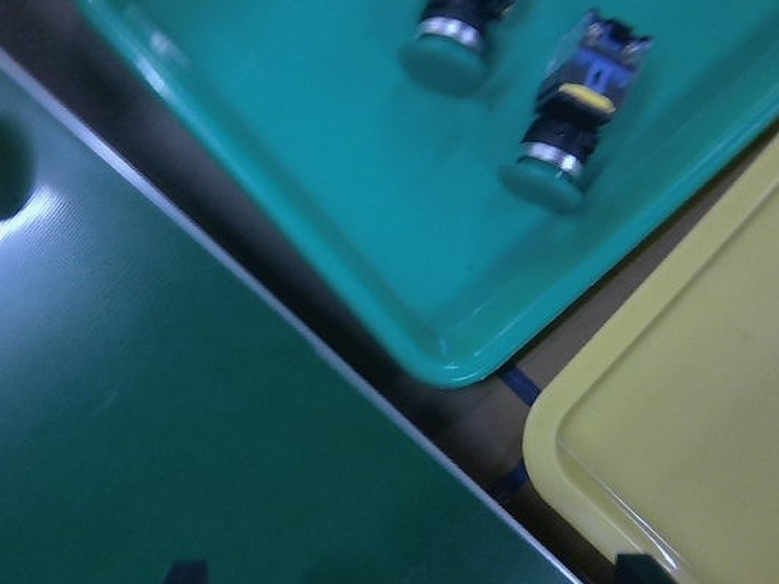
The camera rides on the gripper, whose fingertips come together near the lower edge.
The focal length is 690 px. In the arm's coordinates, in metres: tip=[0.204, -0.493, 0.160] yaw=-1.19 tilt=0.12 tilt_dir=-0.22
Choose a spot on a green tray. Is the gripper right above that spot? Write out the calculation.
Green tray: at (371, 167)
Going straight down, the gripper lands at: (372, 479)
Offset right in the picture ≈ 0.007 m
Offset up in the picture ≈ 0.128 m
Picture right, in the arm's axes = (cos(yaw), sin(yaw)) = (cos(-1.19), sin(-1.19)) = (0.372, -0.928)
Picture up, in the arm's axes = (-sin(yaw), cos(yaw)) = (0.928, 0.372)
Move = offset right * picture right + offset up * picture up = 0.007 * (0.372, -0.928) + 0.128 * (0.928, 0.372) = (0.121, 0.041) m
Goal = tip + move = (0.204, -0.493) + (0.121, 0.041) = (0.325, -0.452) m
Distance to move = sqrt(0.121^2 + 0.041^2) = 0.128 m
Lined up (within 0.02 m)? 0.128 >= 0.02, so no
